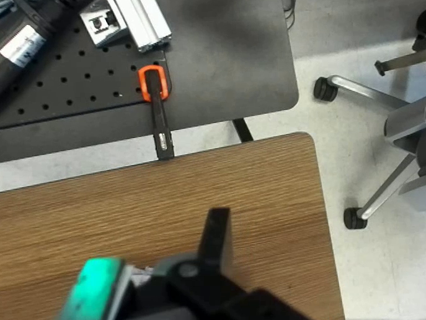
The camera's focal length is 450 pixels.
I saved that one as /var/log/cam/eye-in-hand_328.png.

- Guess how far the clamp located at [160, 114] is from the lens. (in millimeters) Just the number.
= 541
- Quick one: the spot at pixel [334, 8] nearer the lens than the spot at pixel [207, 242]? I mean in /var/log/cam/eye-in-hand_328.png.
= No.
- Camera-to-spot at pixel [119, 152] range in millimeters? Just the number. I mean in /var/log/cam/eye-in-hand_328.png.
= 1009
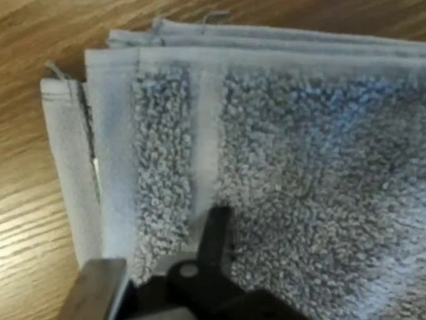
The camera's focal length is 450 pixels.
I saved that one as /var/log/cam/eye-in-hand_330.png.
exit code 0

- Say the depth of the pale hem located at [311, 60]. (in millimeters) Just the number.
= 137
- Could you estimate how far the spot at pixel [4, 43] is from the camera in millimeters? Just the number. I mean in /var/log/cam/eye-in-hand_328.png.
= 512
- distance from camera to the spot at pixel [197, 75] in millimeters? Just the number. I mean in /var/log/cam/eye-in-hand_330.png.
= 146
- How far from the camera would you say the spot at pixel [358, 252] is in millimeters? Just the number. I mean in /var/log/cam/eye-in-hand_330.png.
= 157
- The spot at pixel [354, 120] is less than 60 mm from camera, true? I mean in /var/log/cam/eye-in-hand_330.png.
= No.
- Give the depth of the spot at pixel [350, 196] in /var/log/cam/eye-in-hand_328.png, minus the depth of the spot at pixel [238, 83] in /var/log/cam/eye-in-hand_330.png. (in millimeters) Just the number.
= 1181
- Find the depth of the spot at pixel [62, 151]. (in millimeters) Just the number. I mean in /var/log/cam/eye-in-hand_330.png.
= 174
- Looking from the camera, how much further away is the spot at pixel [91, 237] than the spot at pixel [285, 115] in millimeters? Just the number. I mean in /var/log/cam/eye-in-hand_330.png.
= 38
